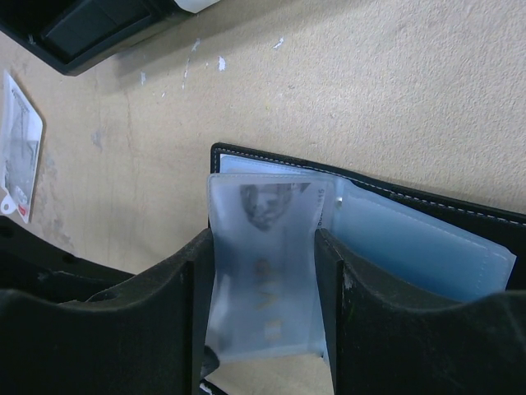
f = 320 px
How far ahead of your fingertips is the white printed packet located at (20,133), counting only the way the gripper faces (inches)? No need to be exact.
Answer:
roughly 7 inches
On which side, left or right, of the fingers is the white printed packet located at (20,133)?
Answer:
left
